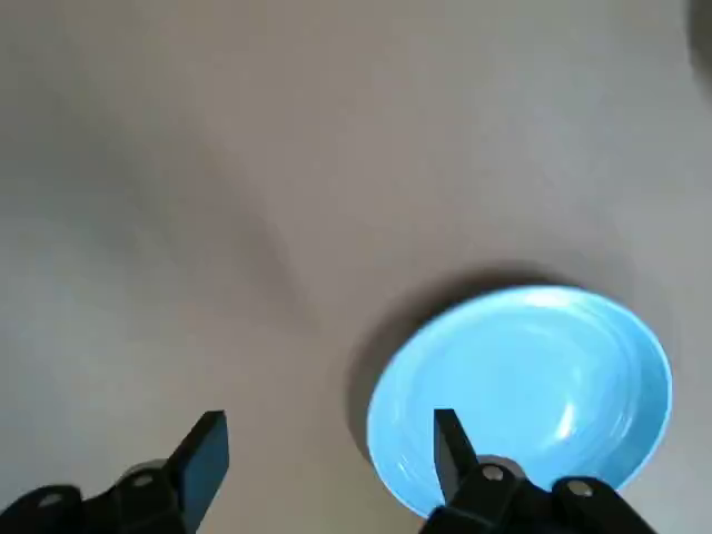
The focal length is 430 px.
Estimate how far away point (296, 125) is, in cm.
23.0
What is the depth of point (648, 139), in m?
0.237
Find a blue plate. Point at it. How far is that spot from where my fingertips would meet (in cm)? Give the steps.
Where the fingertips would meet: pixel (333, 419), depth: about 15.6 cm
Blue plate: pixel (554, 378), depth: about 28.5 cm
Ahead = object depth - fingertip depth = 28.5 - 15.6 = 12.9 cm
Right of the fingertips: about 14.0 cm
Down from the fingertips: about 1.9 cm
Distance = sqrt(ahead^2 + right^2 + down^2) = sqrt(12.9^2 + 14.0^2 + 1.9^2) = 19.1 cm
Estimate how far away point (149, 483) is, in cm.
9.8
